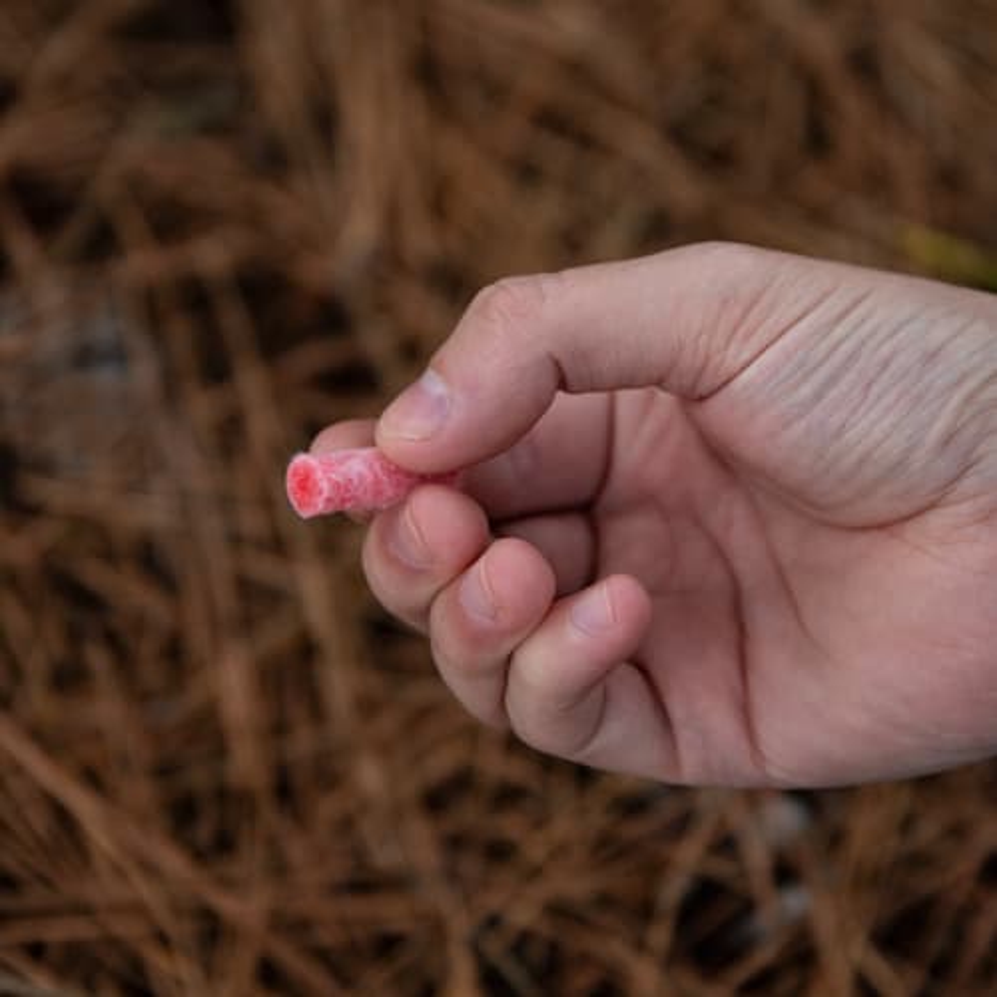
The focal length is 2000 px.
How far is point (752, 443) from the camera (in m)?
0.354
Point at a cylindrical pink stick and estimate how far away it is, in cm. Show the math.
Pixel: (349, 481)
Edge pixels: (288, 485), (455, 477)
Span in the image = sqrt((455 - 288)^2 + (485 - 477)^2) = 167 px
Real span ≈ 2.8 cm
Distance from the camera = focal length * real span / span in the image = 2000 * 2.8 / 167 = 33.5 cm
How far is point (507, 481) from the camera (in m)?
0.380
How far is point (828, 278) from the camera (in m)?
0.344
